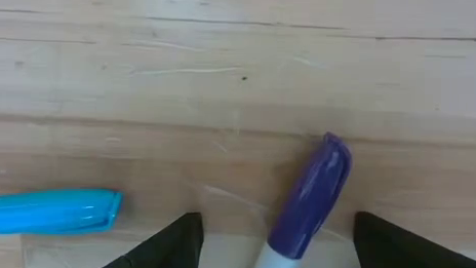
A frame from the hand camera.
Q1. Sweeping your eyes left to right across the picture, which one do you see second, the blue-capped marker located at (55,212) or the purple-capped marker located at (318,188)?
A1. the purple-capped marker

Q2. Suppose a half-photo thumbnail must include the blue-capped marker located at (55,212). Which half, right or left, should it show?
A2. left

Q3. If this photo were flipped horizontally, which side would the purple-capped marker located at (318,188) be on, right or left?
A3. left

